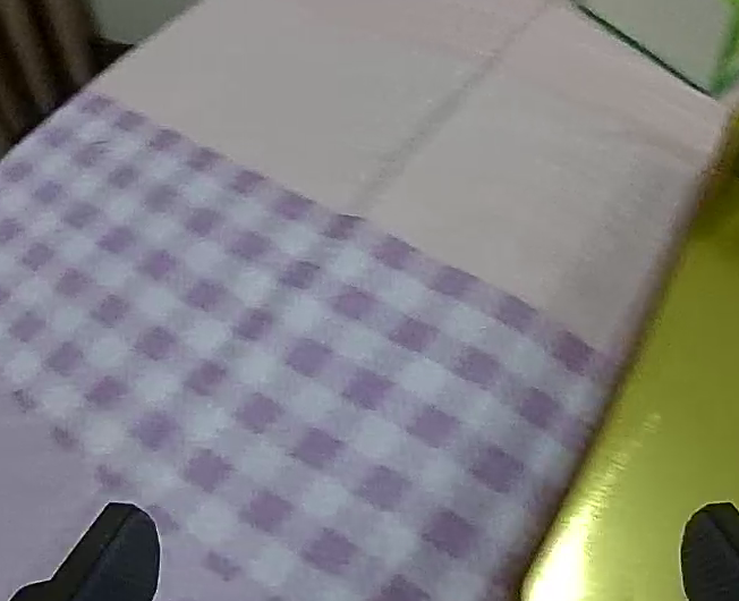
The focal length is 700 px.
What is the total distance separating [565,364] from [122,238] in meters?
0.182

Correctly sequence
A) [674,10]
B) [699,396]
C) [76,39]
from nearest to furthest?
[699,396], [674,10], [76,39]

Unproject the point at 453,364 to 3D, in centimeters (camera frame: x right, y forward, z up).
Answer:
(2.9, 23.7, -2.2)

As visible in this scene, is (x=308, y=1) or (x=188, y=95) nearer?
(x=188, y=95)

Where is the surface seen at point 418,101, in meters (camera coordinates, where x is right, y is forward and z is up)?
(0.022, 0.314, 0.092)

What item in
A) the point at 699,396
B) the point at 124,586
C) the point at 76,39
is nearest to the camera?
the point at 124,586

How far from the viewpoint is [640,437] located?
0.717ft

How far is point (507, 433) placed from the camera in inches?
8.79

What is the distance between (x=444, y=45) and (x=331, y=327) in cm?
17.4

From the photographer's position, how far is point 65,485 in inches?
8.60

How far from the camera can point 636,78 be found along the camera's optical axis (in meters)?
0.325

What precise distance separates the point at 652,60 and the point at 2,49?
986mm

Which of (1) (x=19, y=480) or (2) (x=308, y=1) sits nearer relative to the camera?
(1) (x=19, y=480)

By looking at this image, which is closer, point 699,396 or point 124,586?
point 124,586

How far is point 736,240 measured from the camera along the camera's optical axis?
26.2 cm

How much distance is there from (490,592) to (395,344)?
91 mm

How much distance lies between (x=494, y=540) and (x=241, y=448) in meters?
0.087

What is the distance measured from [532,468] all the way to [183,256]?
15.5 cm

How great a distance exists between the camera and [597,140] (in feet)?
0.978

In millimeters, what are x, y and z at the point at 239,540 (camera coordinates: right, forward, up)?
(-42, 208, -75)

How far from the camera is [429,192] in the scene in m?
0.282

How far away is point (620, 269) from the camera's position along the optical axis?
0.850 feet

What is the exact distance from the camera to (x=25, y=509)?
213 millimetres
